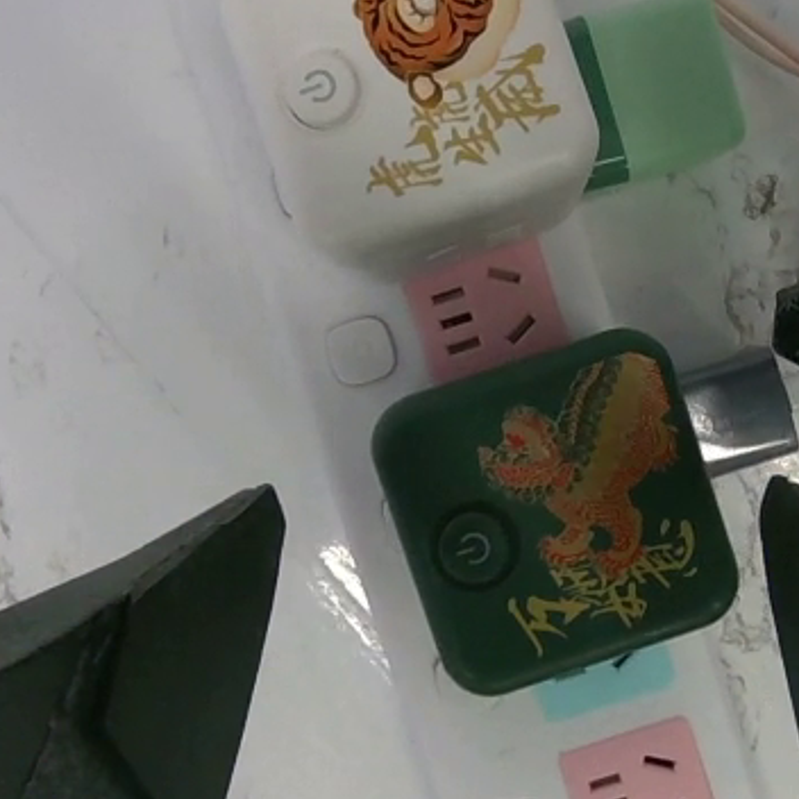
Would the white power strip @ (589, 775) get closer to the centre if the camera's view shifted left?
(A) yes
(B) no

(B)

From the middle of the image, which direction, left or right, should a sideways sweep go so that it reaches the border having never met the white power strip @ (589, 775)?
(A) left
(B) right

(A)

